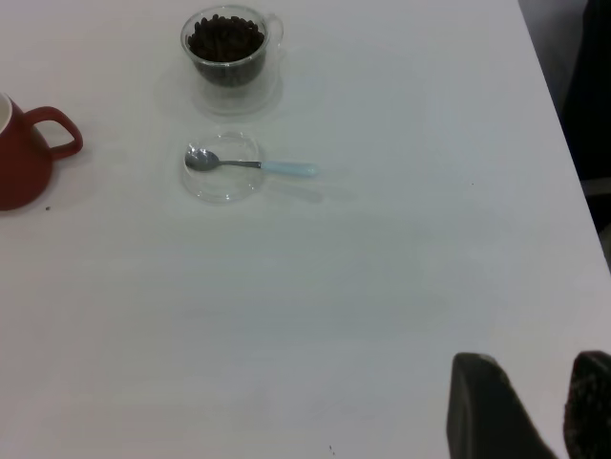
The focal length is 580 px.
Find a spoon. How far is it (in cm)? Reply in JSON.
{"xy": [200, 160], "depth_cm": 58.0}
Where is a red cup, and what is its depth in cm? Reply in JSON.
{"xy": [26, 157], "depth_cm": 53.1}
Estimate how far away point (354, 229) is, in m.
0.54
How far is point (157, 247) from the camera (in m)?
0.54
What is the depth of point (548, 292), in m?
0.50
